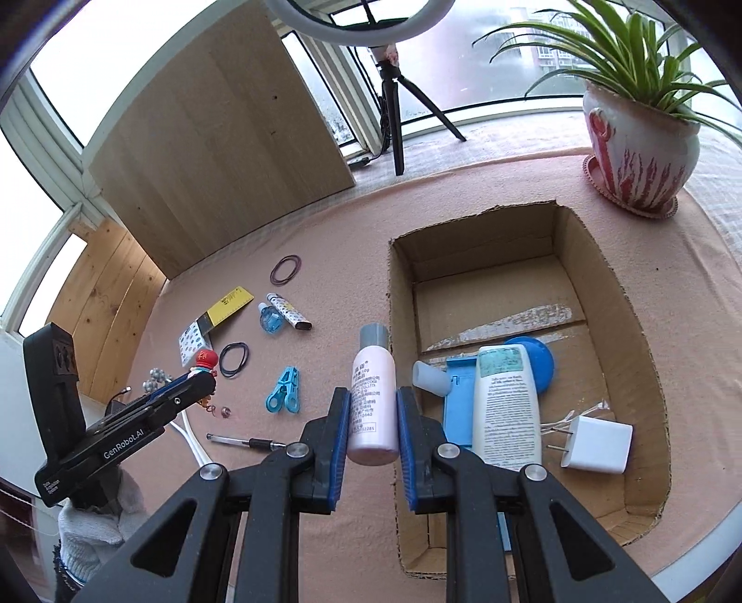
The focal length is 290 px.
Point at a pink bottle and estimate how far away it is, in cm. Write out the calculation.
Position in the image: (374, 399)
Edge pixels: (351, 394), (396, 394)
Apparent size = 396 - 351 = 45 px
True size ≈ 1.7 cm
Depth = focal length × true size / apparent size = 290 × 1.7 / 45 = 11.0 cm
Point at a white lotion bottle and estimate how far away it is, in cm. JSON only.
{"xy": [508, 404], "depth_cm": 16.2}
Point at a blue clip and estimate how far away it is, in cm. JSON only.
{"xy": [284, 397], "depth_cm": 28.1}
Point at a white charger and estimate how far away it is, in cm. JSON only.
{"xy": [596, 443], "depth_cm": 12.9}
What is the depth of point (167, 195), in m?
0.438
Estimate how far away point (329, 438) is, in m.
0.082
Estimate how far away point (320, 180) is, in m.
0.442
